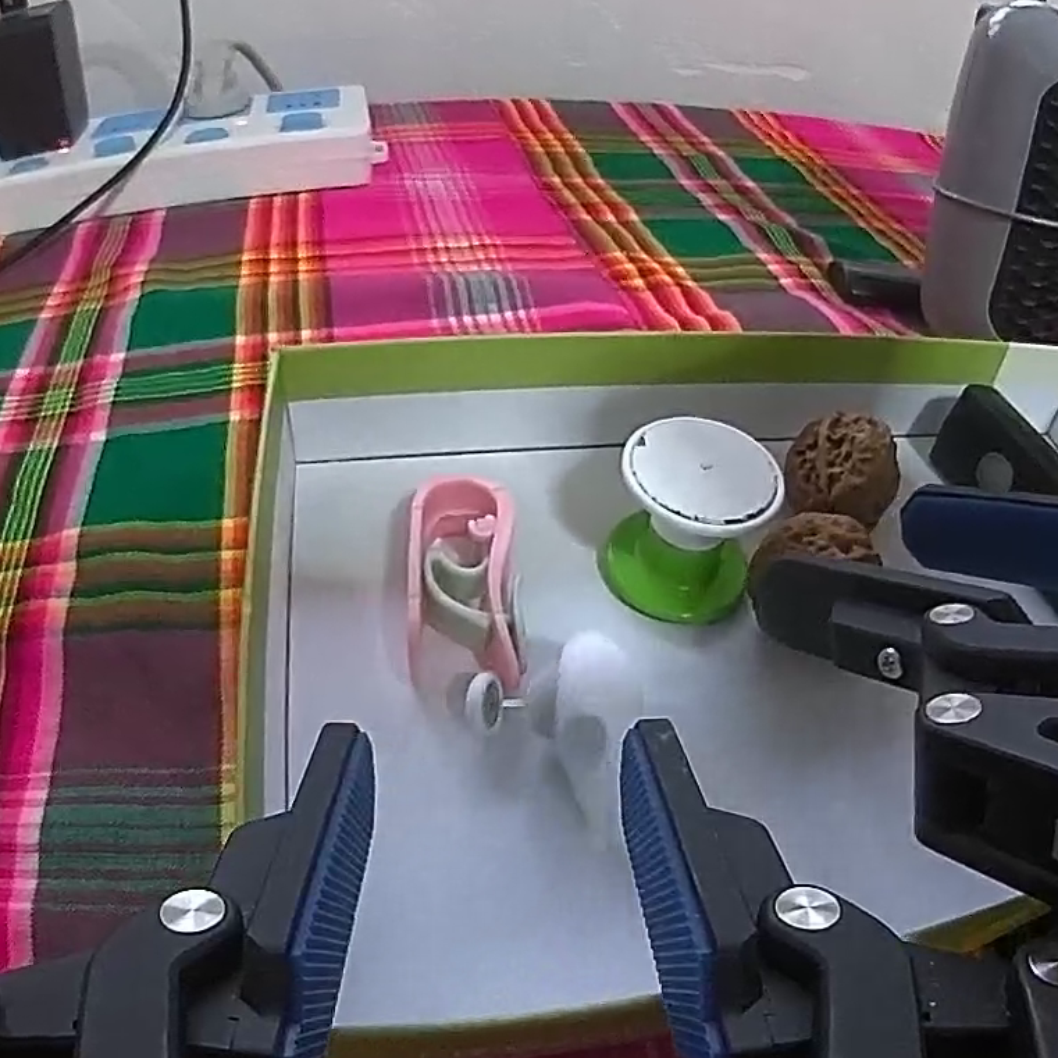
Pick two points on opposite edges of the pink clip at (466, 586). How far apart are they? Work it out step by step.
Physical size ≈ 2.0 cm
Edge pixels: (407, 589), (509, 584)
Apparent size = sqrt((509 - 407)^2 + (589 - 584)^2) = 102 px
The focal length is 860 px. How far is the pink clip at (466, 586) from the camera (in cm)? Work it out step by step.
Depth = focal length * physical size / apparent size = 860 * 2.0 / 102 = 16.9 cm
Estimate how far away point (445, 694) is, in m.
0.166
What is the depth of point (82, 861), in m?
0.137
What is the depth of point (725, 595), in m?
0.180
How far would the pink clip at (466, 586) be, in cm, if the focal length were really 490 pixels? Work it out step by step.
Depth = focal length * physical size / apparent size = 490 * 2.0 / 102 = 9.6 cm
